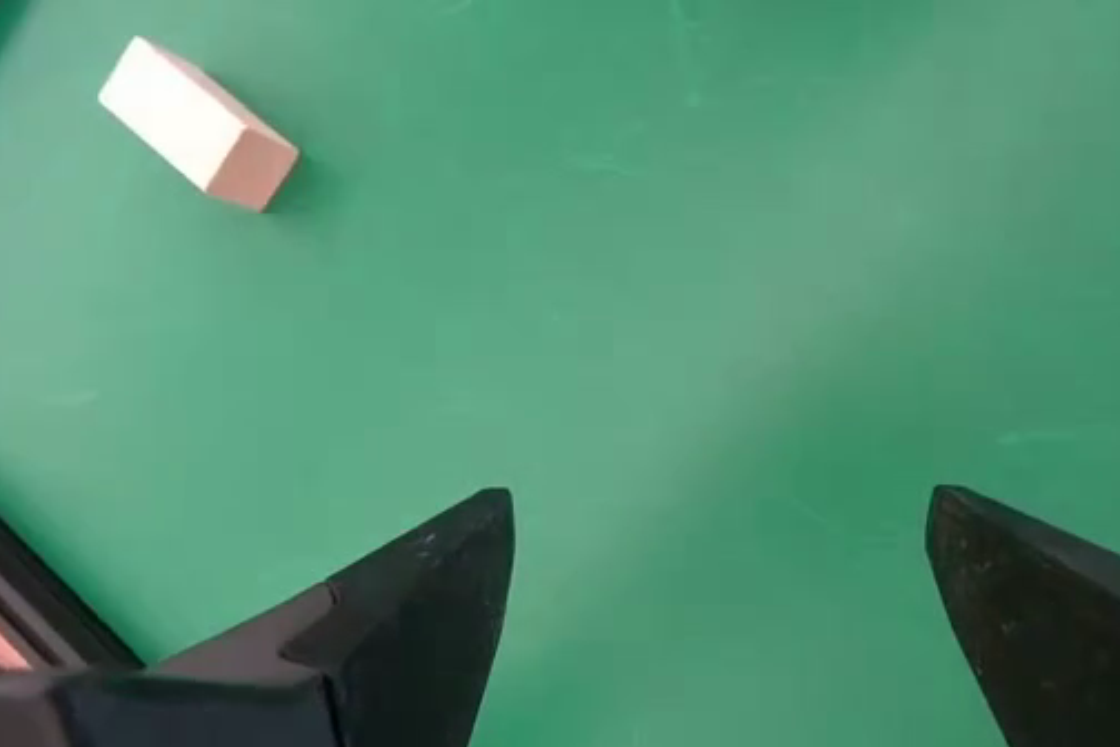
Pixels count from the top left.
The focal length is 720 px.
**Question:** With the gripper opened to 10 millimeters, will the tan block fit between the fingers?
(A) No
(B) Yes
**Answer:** A

